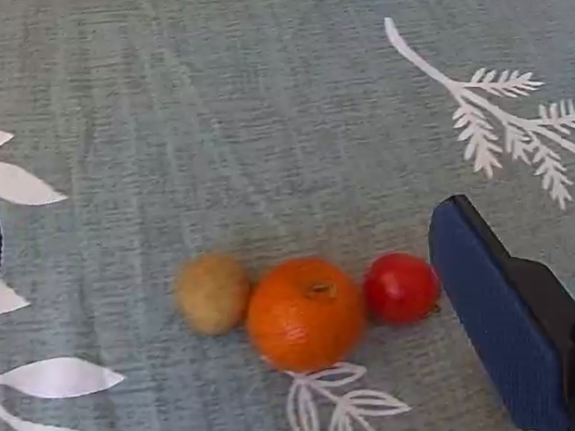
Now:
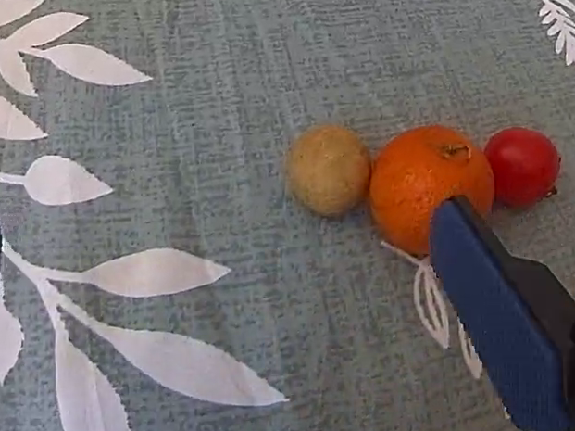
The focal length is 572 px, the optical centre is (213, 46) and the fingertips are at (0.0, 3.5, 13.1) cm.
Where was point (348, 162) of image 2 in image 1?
[225, 293]
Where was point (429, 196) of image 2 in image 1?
[294, 329]
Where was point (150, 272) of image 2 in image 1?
[57, 377]
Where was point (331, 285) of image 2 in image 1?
[212, 395]
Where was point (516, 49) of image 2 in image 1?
[421, 159]
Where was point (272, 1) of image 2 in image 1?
[182, 118]
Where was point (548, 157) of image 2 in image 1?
[427, 280]
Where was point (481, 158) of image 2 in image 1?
[347, 294]
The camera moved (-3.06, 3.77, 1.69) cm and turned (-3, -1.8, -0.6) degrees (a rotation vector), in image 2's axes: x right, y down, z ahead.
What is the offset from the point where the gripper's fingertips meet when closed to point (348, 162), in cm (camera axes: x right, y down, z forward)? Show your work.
Same point in image 1: (225, 293)
Lens distortion: noticeable, but triangulation still works here
Corrected for the turn = (225, 293) rotated by (3, 1.8, 0.6) degrees = (240, 259)
Disparity in x = 240 - 348 = -108 px
Pixels from centre = 240 - 213 = 27 px
Depth = (focal length × move right - pixels from centre × move ahead) / disparity = (572 × (-3.06) - 27 × 1.69) / (-108) = (-1750.32 - 45.63) / (-108) = -1795.95 / (-108) = 16.6 cm
Right of the camera ≈ 4.1 cm
Down from the camera ≈ 3.5 cm
Offset = (right, down, depth) - fingertips = (4.1, 3.5, 16.6) - (0.0, 3.5, 13.1) = (4.1, 0.0, 3.5) cm
Between the fingers? no
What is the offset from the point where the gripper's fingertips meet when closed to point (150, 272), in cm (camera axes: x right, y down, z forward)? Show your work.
Same point in image 1: (57, 377)
Lens distortion: too large to triangulate
Estimated depth ≈ 15.5 cm
Right of the camera ≈ -1.8 cm
Down from the camera ≈ 6.5 cm
Offset = (right, down, depth) - fingertips = (-1.8, 6.5, 15.5) - (0.0, 3.5, 13.1) = (-1.8, 3.0, 2.4) cm
Between the fingers? no
